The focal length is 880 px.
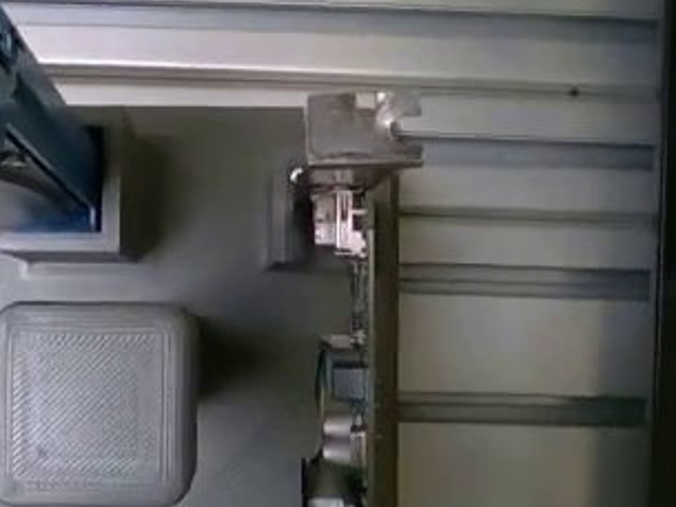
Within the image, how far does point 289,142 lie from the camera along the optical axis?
266 mm

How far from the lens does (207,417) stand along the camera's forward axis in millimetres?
257

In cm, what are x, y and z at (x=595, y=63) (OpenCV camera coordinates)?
(7.9, -5.9, 28.5)

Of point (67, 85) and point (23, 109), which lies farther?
point (67, 85)

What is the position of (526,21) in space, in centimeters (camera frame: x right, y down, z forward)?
(5.8, -7.2, 28.3)

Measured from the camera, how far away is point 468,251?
276 mm

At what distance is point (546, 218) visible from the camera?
27.9cm

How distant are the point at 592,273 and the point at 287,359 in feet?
0.324

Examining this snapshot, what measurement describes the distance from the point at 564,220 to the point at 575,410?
2.32 inches

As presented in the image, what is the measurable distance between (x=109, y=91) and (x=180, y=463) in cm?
17.6

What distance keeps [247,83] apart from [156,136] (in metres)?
0.033

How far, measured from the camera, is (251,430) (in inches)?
10.18

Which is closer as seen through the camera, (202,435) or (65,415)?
(65,415)

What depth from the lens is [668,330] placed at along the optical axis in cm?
25.8

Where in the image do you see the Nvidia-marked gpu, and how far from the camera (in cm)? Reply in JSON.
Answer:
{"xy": [346, 415], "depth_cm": 19.1}

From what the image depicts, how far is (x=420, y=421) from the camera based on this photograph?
0.270 meters

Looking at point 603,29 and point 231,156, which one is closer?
point 231,156

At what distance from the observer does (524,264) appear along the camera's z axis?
27.7 cm
